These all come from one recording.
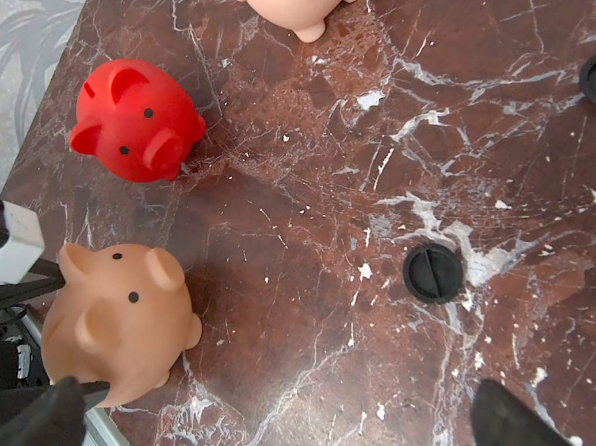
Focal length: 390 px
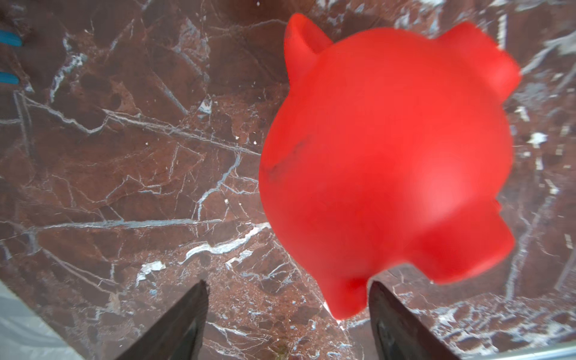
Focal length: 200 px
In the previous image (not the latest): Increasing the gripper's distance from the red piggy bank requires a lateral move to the right.
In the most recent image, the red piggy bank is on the right.
